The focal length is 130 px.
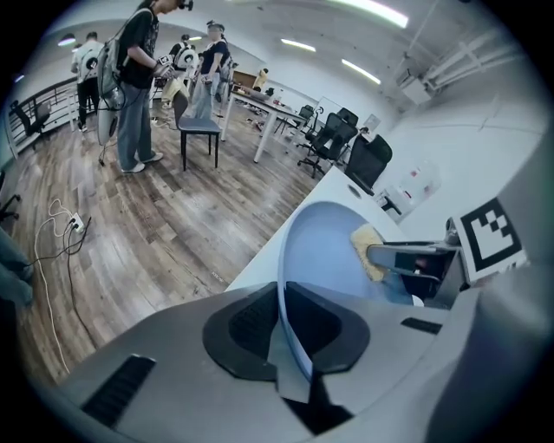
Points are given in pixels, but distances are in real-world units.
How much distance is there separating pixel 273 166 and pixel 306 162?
851 mm

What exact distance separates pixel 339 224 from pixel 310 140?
10.840 feet

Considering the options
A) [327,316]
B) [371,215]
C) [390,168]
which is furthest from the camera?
[390,168]

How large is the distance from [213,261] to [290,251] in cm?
82.0

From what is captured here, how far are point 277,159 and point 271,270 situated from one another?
2.261m

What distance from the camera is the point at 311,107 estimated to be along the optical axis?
3598mm

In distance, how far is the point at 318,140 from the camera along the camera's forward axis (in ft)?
6.234

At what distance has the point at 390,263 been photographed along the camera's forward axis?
0.128m

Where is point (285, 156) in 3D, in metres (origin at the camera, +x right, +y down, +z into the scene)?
(0.162, -1.242, 2.337)

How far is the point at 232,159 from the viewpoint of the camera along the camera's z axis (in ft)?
5.110

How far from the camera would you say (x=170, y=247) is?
2.345 feet

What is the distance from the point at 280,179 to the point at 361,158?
3.361 ft

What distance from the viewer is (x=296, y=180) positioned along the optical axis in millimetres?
1892

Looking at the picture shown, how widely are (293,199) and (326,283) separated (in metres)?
1.465

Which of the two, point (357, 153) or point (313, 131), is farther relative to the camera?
point (313, 131)

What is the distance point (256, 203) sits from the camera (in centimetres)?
126.8

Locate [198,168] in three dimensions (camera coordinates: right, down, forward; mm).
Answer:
(-838, -560, 1216)

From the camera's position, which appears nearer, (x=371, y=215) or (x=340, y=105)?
(x=371, y=215)

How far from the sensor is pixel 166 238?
0.730m

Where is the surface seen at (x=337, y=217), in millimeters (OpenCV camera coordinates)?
(87, -6, 178)

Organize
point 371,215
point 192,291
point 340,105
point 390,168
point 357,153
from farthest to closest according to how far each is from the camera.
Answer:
point 340,105
point 390,168
point 357,153
point 192,291
point 371,215

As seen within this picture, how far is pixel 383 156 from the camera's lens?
3.121 ft

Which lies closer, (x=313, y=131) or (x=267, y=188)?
(x=267, y=188)
